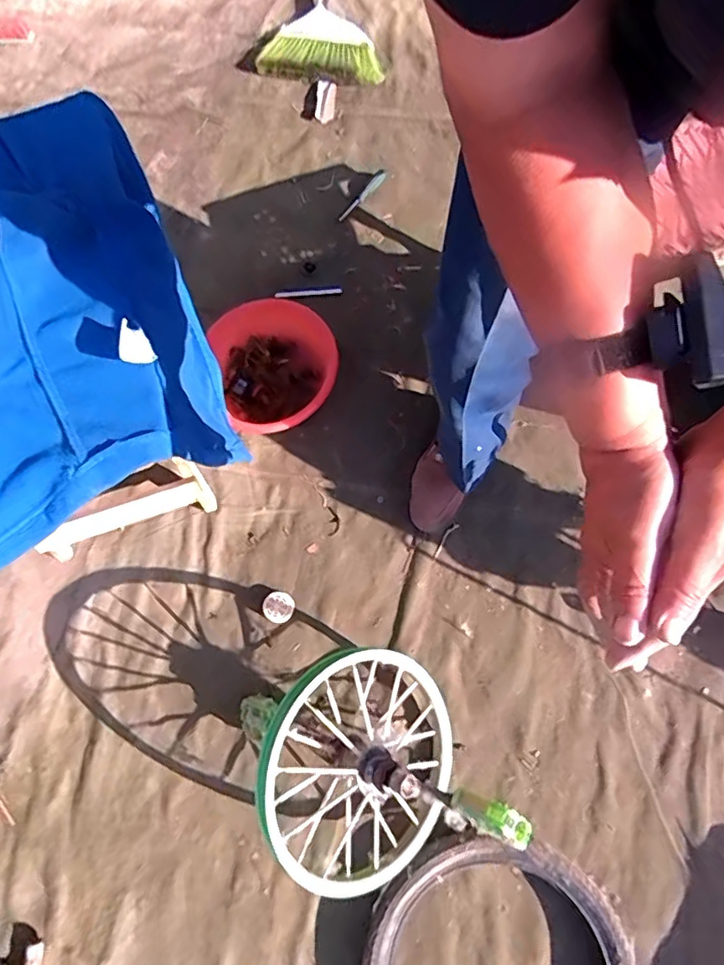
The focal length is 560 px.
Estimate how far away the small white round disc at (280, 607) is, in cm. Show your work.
Edge pixels: (278, 590), (278, 625)
Real size across the line of sight ≈ 6.1 cm
Size in the image = 625 - 590 = 35 px
Depth = focal length · real size / size in the image = 560 · 6.1 / 35 = 97.6 cm
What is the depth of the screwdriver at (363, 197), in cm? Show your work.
Edge pixels: (385, 170), (340, 222)
Real size across the line of sight ≈ 14.9 cm
Size in the image = √((385 - 340)² + (222 - 170)²) = 69 px
Depth = focal length · real size / size in the image = 560 · 14.9 / 69 = 120.9 cm
